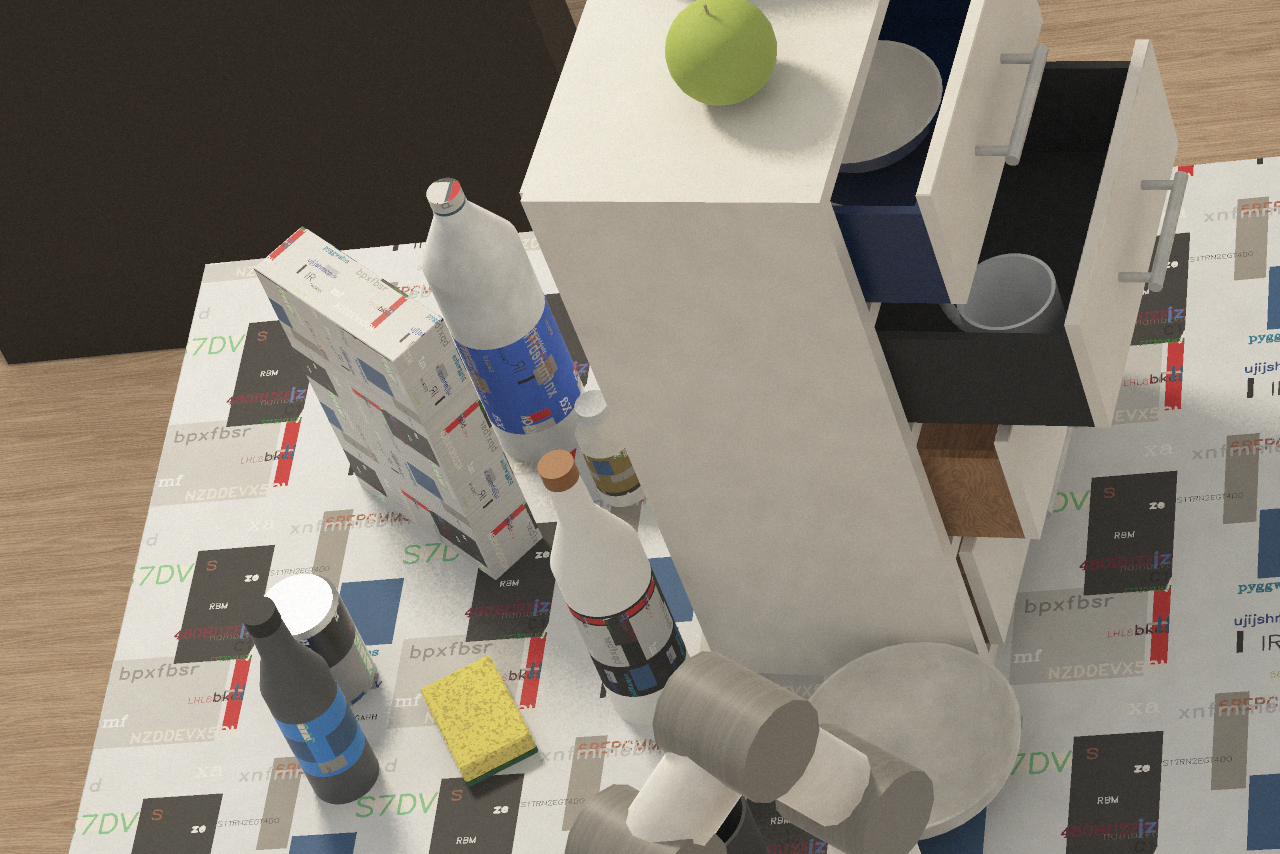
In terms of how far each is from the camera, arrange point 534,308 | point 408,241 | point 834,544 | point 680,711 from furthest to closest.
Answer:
point 408,241
point 534,308
point 834,544
point 680,711

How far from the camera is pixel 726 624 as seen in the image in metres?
3.850

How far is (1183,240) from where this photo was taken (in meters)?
4.080

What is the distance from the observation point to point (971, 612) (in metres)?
3.770

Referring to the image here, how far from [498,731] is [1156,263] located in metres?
0.722

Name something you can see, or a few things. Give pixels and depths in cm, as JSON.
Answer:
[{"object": "sponge", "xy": [479, 720], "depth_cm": 390.9}, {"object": "bowl", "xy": [931, 720], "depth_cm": 380.5}]

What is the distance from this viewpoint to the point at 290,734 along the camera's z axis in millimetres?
3858

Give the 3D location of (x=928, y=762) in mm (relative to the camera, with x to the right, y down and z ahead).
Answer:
(235, 273, 3781)

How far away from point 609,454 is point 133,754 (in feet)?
1.603

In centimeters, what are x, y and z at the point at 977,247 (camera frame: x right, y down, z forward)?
(25.5, -13.6, 350.7)

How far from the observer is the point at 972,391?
3.569 metres

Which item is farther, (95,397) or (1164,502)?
(95,397)

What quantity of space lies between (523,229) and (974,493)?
1.573 m

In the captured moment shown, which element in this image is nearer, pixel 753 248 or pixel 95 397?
pixel 753 248

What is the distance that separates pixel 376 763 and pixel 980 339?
0.726m

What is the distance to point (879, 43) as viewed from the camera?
3628 millimetres

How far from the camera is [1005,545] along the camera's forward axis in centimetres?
381.6

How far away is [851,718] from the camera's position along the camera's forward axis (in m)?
3.809
